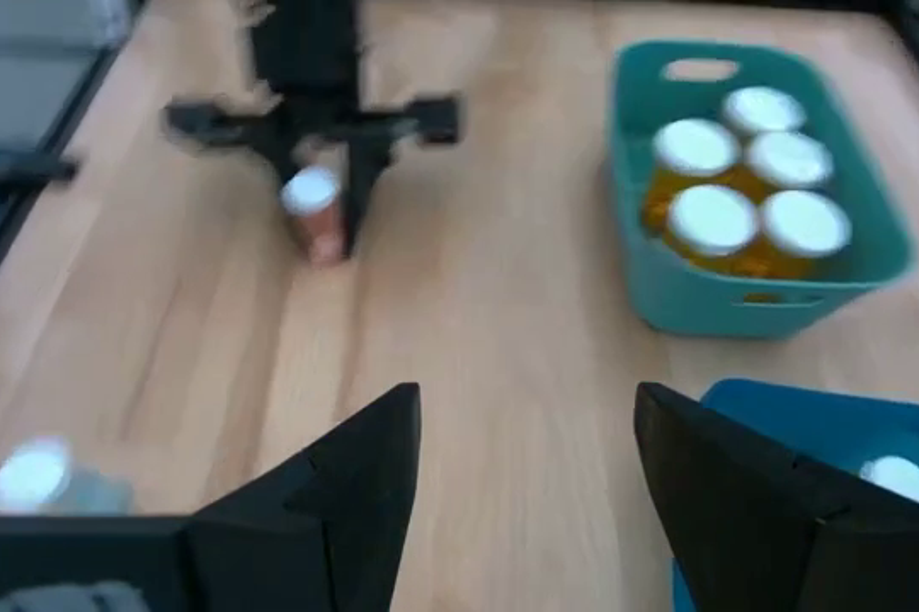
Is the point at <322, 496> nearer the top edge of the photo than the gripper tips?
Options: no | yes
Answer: no
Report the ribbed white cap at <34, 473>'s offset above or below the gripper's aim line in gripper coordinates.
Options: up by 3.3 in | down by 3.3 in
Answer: down by 3.3 in
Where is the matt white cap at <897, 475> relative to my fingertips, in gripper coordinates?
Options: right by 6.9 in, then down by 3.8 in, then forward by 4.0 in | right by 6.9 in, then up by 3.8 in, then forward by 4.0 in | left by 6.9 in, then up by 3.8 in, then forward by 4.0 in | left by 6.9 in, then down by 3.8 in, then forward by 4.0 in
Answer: right by 6.9 in, then down by 3.8 in, then forward by 4.0 in
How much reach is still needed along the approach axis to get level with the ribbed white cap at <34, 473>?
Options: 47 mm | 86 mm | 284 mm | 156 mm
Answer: 86 mm
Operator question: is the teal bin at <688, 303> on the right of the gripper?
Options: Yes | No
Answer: Yes
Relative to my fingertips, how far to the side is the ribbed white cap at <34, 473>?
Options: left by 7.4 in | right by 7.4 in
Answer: left by 7.4 in
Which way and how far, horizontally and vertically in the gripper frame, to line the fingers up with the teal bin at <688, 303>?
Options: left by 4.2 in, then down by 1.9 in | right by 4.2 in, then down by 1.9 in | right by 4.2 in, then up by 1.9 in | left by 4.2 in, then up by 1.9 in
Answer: right by 4.2 in, then down by 1.9 in
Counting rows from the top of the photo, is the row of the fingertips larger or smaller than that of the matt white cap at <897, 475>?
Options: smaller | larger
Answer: smaller
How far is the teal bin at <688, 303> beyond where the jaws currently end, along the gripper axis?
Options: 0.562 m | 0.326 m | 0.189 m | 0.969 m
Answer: 0.189 m
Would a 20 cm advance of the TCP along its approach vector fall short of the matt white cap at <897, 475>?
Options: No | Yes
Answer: No
